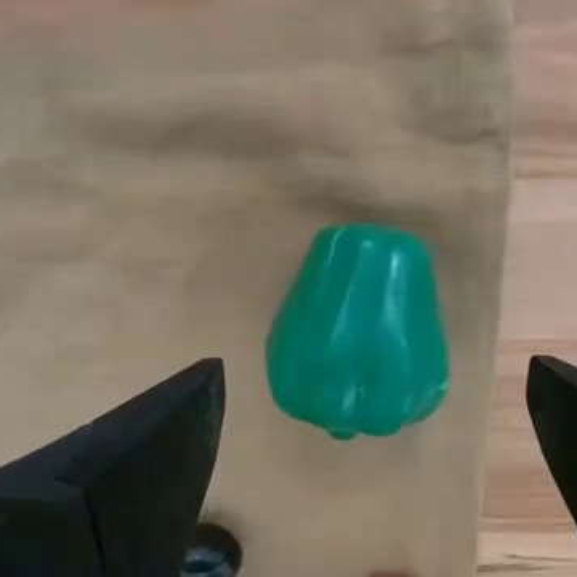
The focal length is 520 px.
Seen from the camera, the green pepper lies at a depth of 5.2in.
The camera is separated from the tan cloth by 6.0in.
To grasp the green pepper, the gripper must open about 1.9in.
